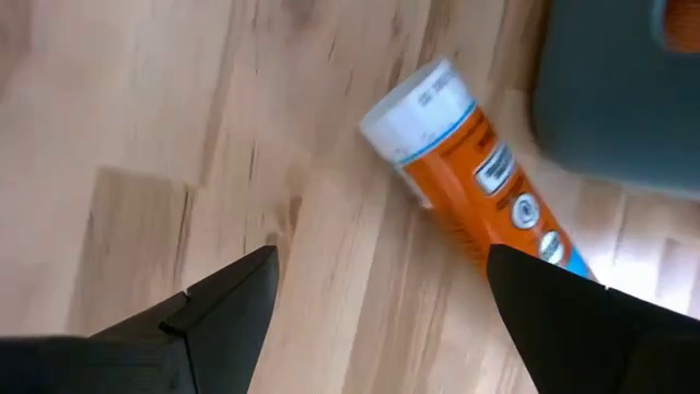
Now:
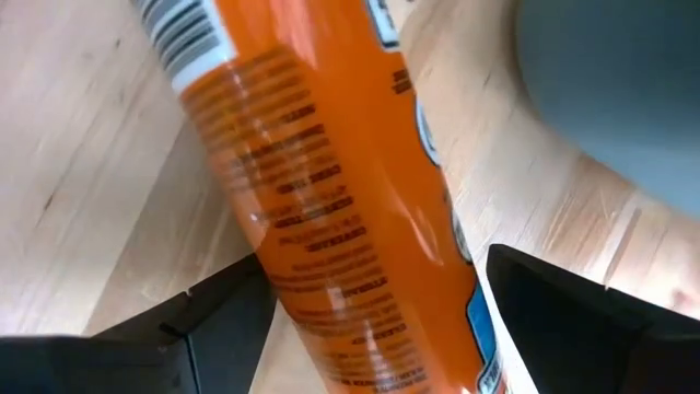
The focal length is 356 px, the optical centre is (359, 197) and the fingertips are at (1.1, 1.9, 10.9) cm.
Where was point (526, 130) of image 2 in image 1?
[551, 169]
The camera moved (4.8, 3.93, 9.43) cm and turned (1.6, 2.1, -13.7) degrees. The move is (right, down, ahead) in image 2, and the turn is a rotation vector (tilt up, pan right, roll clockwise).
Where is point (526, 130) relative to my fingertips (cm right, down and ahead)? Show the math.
In image 1: (551, 169)
Lens distortion: small
Without the rotation = (551, 169) rotated by (-1.6, -2.1, 13.7) degrees = (535, 223)
Parallax in y = 223 - 130 = 93 px
Pixels from centre = 223 - 197 = 26 px
Depth = (focal length · move down - pixels from centre · move ahead) / parallax = (356 · 3.93 - 26 · 9.43) / 93 = (1399.08 - 245.18) / 93 = 1153.9 / 93 = 12.4 cm
Right of the camera = (x - centre x) · depth / focal length = (526 - 359) · 12.4 / 356 = 5.8 cm
Down from the camera = (y - centre y) · depth / focal length = (130 - 197) · 12.4 / 356 = -2.3 cm
Offset = (right, down, depth) - fingertips = (5.8, -2.3, 12.4) - (1.1, 1.9, 10.9) = (4.7, -4.2, 1.5) cm
If I closed now, would that point be between the fingertips? no
